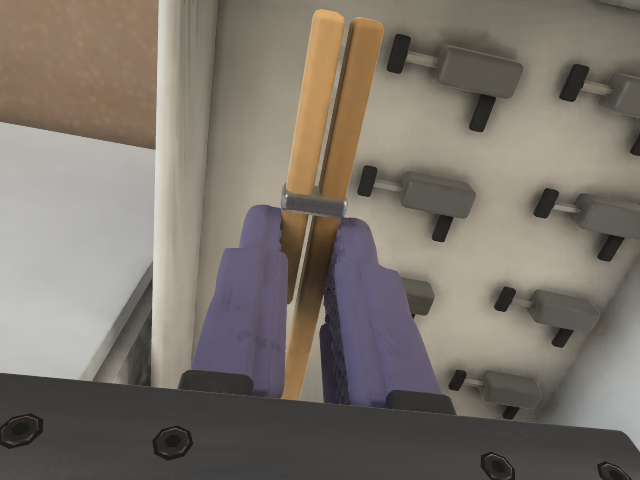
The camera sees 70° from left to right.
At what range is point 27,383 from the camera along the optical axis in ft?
0.198

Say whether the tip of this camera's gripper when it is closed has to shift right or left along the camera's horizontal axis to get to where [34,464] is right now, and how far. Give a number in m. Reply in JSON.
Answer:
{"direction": "left", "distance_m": 0.026}

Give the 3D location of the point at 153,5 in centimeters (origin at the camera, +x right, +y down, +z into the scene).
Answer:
(-22.1, -31.2, 60.8)

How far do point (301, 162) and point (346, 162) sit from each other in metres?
0.013

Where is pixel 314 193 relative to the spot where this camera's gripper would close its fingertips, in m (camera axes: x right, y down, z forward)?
(0.004, -0.017, -0.018)

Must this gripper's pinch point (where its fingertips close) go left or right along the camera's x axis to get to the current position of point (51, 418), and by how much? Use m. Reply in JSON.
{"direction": "left", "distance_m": 0.028}

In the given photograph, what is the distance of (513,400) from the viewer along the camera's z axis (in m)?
0.406

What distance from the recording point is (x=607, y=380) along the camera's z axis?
36.8cm

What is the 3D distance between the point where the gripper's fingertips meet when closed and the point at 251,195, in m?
0.191

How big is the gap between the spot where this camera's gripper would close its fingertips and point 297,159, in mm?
35

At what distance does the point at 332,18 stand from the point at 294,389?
0.127m

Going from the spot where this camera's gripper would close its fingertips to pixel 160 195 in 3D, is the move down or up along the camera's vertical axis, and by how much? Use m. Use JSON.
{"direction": "up", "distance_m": 0.026}

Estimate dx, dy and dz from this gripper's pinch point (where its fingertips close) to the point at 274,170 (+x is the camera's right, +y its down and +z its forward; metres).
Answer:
(-0.027, -0.052, 0.173)

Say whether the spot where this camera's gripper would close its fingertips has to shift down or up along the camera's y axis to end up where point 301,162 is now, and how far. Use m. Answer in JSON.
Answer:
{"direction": "up", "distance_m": 0.025}

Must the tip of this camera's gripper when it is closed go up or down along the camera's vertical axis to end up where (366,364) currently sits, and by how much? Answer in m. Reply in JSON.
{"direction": "down", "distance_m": 0.022}

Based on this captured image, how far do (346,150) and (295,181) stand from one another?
1.7 cm

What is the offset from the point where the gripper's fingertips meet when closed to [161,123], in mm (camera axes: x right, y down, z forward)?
(-70, -58, 65)

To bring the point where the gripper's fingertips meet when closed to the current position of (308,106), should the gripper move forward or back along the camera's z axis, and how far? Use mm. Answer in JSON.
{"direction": "back", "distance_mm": 31}

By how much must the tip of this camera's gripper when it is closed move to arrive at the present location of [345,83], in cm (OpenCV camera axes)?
(1.2, -4.4, -3.3)

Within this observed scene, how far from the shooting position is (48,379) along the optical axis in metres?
0.062
